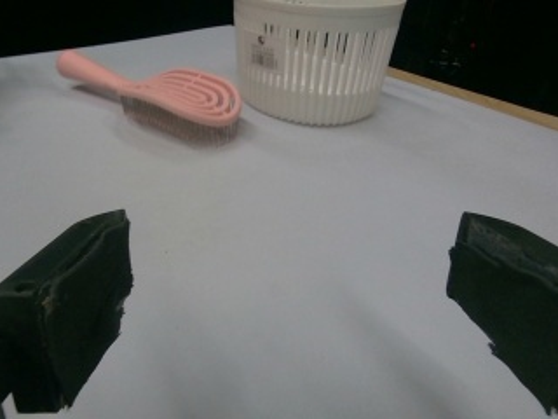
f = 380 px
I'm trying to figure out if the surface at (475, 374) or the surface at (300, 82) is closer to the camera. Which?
The surface at (475, 374)
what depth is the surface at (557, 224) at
Approx. 259 millimeters
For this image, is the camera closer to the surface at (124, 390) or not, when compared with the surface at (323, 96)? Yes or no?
Yes
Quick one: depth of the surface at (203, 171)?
Approx. 282 millimeters
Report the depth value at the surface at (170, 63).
Approx. 482 millimeters
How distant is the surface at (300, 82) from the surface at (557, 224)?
Approx. 212 millimeters
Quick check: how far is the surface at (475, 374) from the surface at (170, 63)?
Approx. 466 millimeters
